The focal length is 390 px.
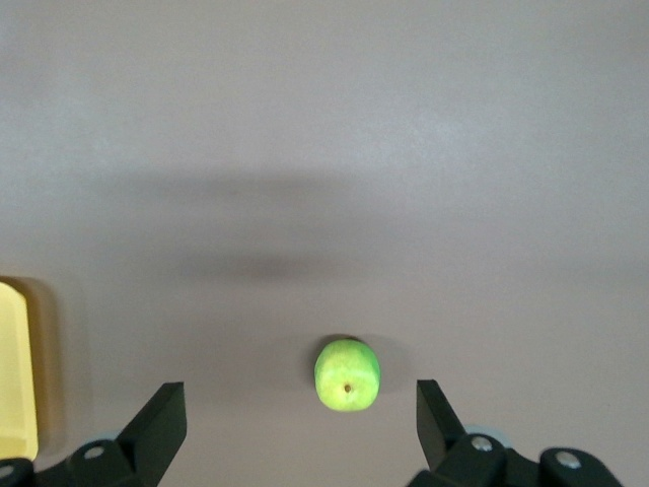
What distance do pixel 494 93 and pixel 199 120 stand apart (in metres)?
0.336

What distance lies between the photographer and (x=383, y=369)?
50.9 cm

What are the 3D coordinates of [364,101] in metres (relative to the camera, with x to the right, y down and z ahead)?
(0.043, -0.162, 0.442)

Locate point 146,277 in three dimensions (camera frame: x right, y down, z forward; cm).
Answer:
(-22.9, 4.1, 49.6)

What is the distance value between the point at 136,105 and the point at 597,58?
0.518 m

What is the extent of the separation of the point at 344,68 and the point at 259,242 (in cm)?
22.4

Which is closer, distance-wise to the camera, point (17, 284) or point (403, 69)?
point (403, 69)

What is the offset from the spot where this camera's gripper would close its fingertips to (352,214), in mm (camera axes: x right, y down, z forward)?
(41, -96, 305)

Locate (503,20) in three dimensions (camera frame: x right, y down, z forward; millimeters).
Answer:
(190, -242, 418)

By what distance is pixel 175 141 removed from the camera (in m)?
0.460

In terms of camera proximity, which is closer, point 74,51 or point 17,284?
point 74,51

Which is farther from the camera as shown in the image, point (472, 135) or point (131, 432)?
point (472, 135)

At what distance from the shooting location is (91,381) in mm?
530

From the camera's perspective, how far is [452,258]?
475mm

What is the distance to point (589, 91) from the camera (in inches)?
16.88

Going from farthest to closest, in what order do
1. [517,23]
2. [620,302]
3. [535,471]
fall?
[620,302] > [517,23] > [535,471]

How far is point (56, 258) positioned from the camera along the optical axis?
49.6 centimetres

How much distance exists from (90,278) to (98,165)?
0.144m

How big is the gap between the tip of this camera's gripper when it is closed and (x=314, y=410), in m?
0.396

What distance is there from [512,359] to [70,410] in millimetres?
601

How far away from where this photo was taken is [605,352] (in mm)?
490

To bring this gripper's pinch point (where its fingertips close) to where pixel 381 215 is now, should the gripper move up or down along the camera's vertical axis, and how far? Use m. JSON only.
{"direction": "up", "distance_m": 0.095}

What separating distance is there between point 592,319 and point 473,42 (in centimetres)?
36.1

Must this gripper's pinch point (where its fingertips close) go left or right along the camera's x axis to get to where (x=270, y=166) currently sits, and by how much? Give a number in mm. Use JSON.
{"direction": "left", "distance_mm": 56}

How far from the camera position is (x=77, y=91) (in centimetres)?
45.4

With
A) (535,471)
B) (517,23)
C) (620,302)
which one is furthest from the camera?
(620,302)

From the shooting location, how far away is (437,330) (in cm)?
49.4
